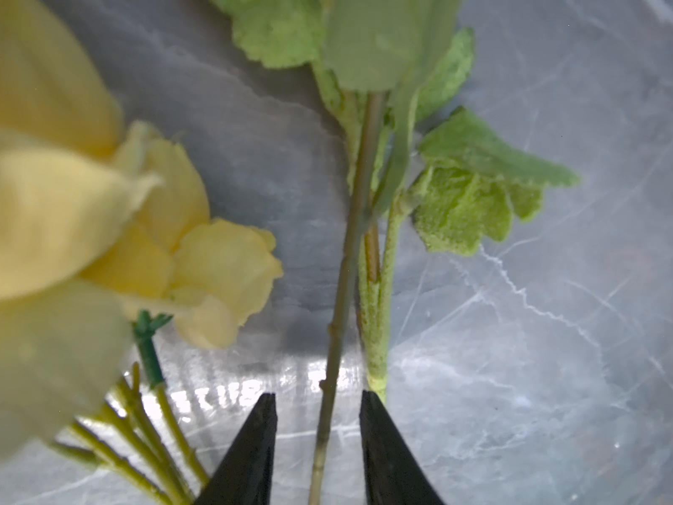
Check whether the distance from the camera to pixel column 179, row 354 is below 14 centimeters.
yep
What is the distance between the camera and pixel column 651, row 400 (centimetres)?
16.1 centimeters
Find the real distance, not the image one, between pixel column 615, row 477 and pixel column 179, row 354. Answer in centimetres.
23.6 centimeters
